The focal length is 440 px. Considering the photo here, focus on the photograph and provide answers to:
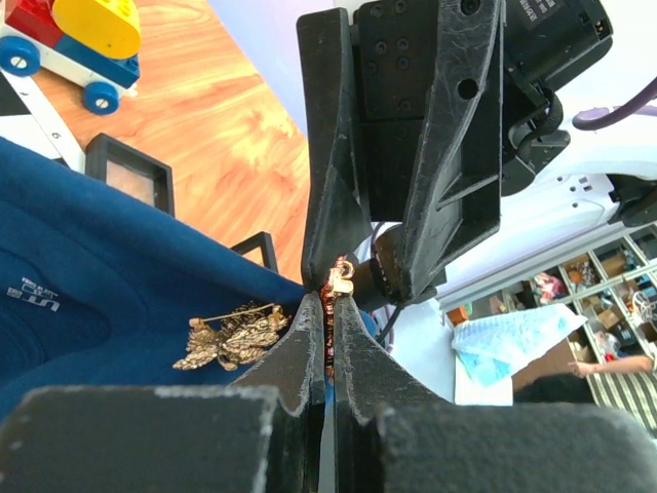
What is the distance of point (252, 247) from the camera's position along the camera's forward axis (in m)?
0.39

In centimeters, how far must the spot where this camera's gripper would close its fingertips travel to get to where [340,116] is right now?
7.9

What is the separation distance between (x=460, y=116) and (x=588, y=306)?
5.41m

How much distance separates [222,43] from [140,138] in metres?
0.31

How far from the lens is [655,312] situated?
4.38 metres

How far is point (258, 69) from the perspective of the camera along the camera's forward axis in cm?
76.1

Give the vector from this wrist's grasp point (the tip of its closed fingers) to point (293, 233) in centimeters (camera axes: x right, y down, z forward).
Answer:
(-4.6, -3.5, 42.1)

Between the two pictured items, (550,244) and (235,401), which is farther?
(550,244)

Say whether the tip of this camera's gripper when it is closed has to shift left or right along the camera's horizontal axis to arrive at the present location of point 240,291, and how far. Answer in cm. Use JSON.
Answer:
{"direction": "left", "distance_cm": 3.7}

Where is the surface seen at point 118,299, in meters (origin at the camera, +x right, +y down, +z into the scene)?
(-0.096, 0.024, 0.204)

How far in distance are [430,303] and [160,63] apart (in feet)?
2.04

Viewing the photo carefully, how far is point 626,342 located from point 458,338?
4489 millimetres

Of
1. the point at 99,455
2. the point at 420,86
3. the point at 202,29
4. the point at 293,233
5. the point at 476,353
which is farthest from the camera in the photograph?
the point at 476,353

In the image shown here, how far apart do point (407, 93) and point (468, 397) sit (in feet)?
2.32

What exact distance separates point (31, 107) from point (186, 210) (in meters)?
0.14

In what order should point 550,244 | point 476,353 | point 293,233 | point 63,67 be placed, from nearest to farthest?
point 63,67
point 293,233
point 550,244
point 476,353

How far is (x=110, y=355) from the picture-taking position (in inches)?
7.97

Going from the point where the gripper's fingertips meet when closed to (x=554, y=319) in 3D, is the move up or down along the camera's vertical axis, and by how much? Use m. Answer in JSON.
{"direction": "down", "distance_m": 0.114}

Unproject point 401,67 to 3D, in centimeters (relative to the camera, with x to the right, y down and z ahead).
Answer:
(3.2, -7.9, 19.5)

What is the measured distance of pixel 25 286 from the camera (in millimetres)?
206

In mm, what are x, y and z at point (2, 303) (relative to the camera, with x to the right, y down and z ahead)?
(-152, 27, 206)

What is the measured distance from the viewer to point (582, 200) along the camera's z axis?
18.07 inches

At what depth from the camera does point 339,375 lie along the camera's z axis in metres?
0.08

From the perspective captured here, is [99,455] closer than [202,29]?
Yes

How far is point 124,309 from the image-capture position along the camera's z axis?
0.20 meters

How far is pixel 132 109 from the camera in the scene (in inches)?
16.96

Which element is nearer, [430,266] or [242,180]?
[430,266]
